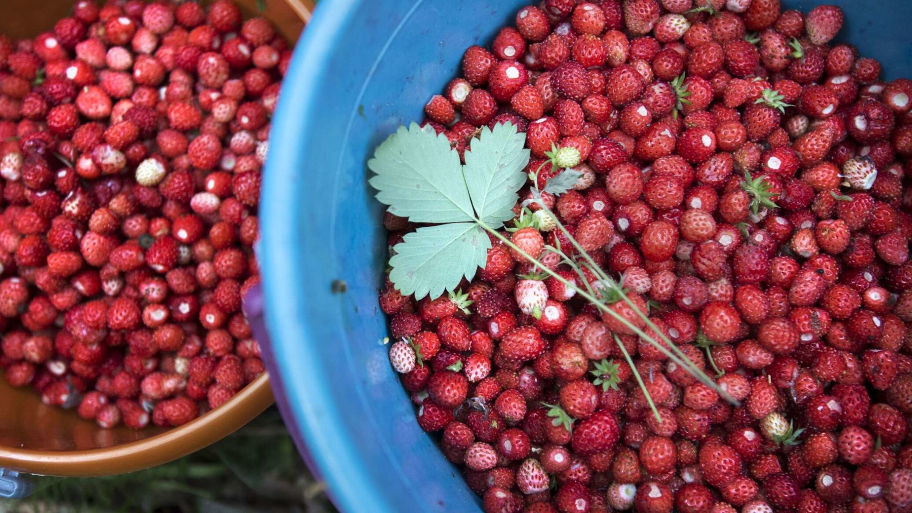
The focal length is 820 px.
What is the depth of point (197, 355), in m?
0.351
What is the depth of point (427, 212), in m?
0.269
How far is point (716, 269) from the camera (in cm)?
27.4
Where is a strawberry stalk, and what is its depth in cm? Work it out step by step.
Location: (616, 316)
Opposite edges: (476, 219), (737, 401)
Size in the image = sqrt((737 - 476)^2 + (401 - 219)^2) = 318 px
Actual size ≈ 9.7 cm
Distance from the camera = focal length * actual size / size in the image = 820 * 9.7 / 318 = 25.0 cm
